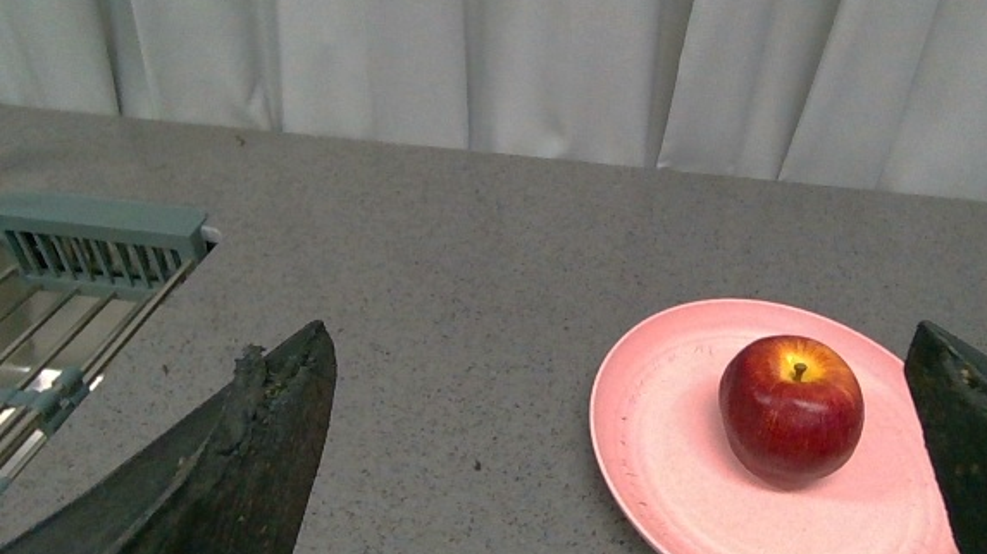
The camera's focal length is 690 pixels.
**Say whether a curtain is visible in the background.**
Yes, a pale curtain.

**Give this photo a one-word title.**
Apple

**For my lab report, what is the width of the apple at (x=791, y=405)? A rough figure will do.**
8 cm

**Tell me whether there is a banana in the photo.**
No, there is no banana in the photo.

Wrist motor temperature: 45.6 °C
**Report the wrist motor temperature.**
The wrist motor temperature is 45.6 °C.

